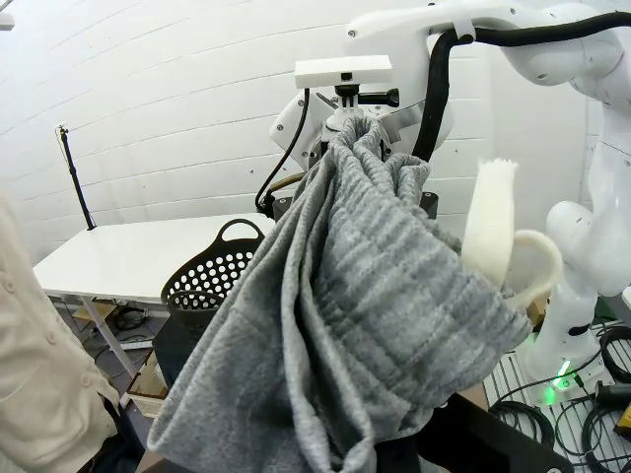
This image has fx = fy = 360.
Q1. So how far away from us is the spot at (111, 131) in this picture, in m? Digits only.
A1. 1.759

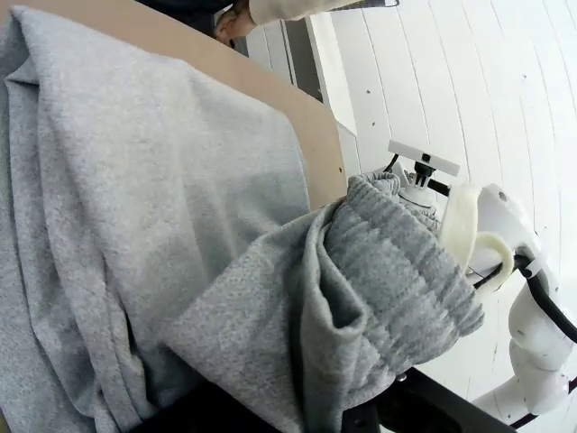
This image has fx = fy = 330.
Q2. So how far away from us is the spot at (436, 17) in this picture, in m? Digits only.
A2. 1.365

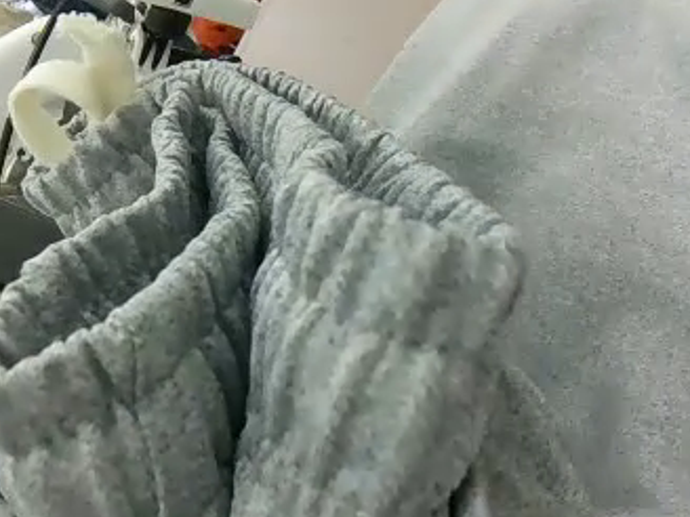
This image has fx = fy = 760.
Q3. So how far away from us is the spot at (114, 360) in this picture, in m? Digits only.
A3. 0.088

